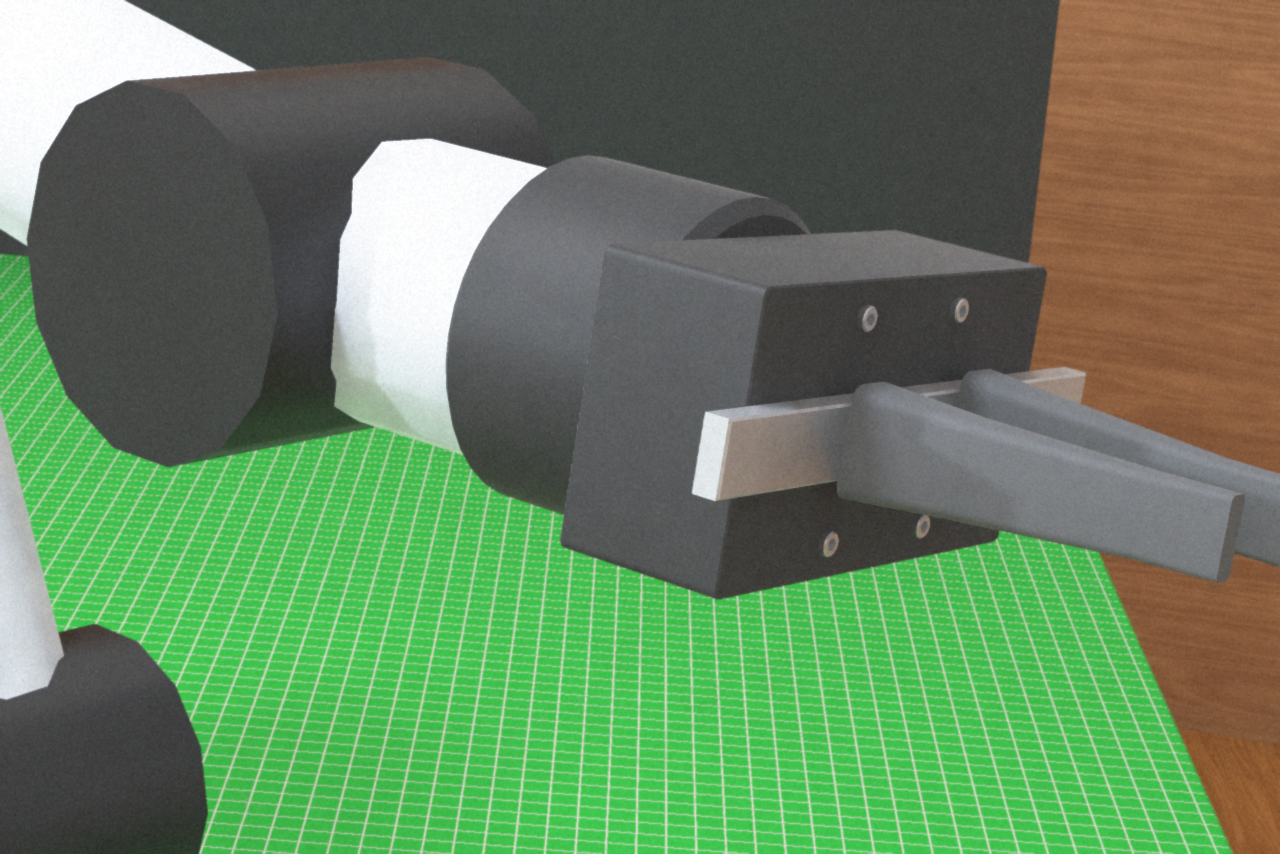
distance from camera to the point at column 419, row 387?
64.4 cm
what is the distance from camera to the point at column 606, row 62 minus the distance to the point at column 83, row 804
119.5 cm
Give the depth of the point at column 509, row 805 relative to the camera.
121.5 cm
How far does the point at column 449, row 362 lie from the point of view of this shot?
62.8 cm
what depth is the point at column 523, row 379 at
61.7 cm
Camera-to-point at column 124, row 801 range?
82.9 cm
